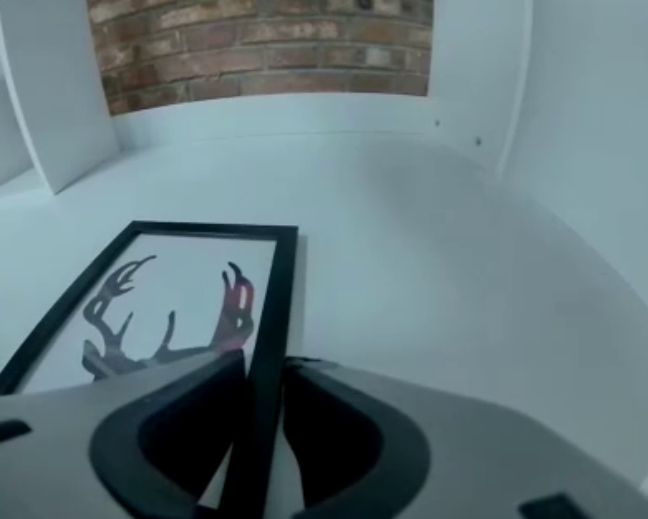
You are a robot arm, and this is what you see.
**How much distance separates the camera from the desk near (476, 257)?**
8.3 in

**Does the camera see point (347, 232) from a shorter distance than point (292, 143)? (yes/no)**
yes

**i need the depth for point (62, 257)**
6.0 in

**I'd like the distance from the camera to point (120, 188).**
10.1 in

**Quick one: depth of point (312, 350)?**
5.4 in

